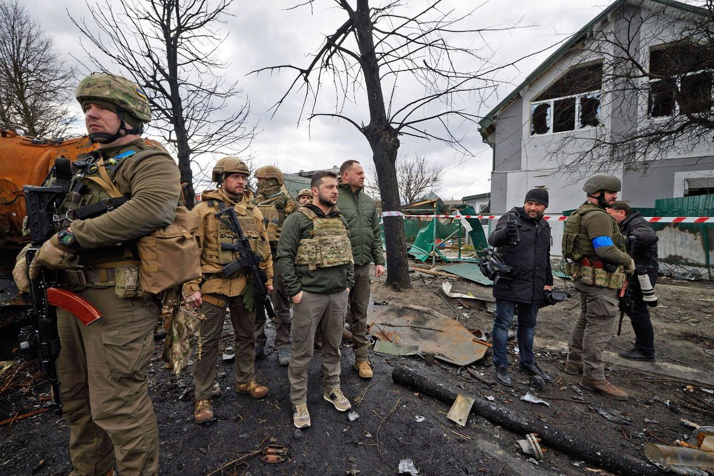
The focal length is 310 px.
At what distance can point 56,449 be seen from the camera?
2.24 m

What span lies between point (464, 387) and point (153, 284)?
2.88 meters

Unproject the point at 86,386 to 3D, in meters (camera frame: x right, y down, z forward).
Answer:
(-1.54, 0.84, 1.74)

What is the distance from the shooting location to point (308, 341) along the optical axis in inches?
100

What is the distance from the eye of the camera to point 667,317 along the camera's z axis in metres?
5.29

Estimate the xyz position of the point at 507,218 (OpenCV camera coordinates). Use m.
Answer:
(1.60, -0.21, 3.25)

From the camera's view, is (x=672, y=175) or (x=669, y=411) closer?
(x=669, y=411)

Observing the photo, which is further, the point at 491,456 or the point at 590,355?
the point at 590,355

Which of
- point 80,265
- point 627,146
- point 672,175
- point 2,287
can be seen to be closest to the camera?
point 80,265

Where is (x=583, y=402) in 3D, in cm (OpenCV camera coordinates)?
(218, 158, 293)

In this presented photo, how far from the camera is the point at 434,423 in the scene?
98.0 inches

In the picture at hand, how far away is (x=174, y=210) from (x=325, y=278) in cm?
122

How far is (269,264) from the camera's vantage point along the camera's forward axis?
116 inches

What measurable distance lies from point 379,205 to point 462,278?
17.0 metres

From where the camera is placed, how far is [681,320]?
5.14 m

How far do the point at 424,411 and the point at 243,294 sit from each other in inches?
74.4

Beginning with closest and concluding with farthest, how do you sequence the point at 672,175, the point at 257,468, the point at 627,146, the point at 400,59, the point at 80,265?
the point at 80,265
the point at 257,468
the point at 400,59
the point at 627,146
the point at 672,175

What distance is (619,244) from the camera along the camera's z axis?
127 inches

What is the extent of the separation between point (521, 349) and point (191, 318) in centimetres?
333

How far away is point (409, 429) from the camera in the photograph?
2.42m

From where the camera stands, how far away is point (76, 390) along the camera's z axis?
170 centimetres

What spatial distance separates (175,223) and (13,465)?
2141 millimetres
